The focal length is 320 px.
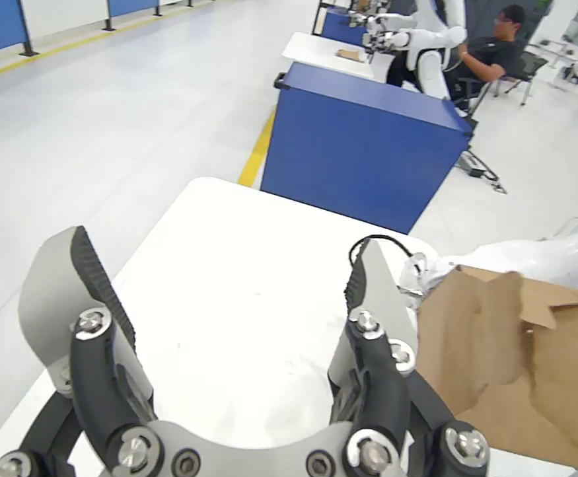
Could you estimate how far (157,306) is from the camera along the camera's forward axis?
0.480 m

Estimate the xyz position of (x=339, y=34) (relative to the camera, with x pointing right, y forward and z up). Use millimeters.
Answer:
(420, 2692, 1705)

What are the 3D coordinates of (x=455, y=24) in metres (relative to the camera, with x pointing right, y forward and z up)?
(0.961, 1.887, 1.238)

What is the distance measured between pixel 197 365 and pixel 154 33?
4881mm

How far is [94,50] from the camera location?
3.105 metres

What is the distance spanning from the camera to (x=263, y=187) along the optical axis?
4.096ft

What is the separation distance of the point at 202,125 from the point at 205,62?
1.556 m

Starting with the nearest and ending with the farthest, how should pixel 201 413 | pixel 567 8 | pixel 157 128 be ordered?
pixel 201 413 < pixel 157 128 < pixel 567 8

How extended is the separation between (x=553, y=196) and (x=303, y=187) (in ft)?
9.092

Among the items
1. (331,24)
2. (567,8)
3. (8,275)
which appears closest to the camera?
(8,275)

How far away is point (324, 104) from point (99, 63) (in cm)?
300.4

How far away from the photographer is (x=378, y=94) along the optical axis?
1.152 meters

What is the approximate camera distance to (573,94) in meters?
6.839

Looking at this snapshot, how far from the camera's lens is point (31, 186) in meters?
1.508

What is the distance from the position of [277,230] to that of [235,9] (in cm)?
724.5

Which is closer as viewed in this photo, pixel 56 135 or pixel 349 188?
pixel 349 188

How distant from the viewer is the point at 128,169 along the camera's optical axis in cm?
180.5

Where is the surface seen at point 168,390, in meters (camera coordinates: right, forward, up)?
(-0.159, 0.397, -0.203)

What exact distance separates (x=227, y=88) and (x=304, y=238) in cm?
284.7

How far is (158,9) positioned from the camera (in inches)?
181.40

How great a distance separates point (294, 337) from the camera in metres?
0.508

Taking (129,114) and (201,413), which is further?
(129,114)
